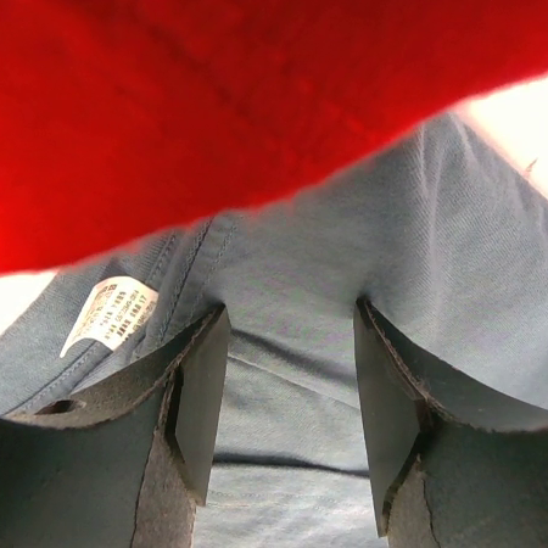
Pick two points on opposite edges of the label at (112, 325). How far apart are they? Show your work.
Physical size ≈ 1.6 cm
Opposite edges: (81, 309), (130, 335)
Size in pixels = √((130 - 81)² + (335 - 309)²) = 55 px
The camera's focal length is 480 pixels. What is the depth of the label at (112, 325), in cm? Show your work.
Depth = focal length × physical size / size in pixels = 480 × 1.6 / 55 = 14.0 cm
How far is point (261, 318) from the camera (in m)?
0.15
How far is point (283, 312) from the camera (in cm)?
15.1
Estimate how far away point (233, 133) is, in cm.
11.9
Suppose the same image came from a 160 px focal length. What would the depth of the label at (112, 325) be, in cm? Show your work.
Depth = focal length × physical size / size in pixels = 160 × 1.6 / 55 = 4.7 cm
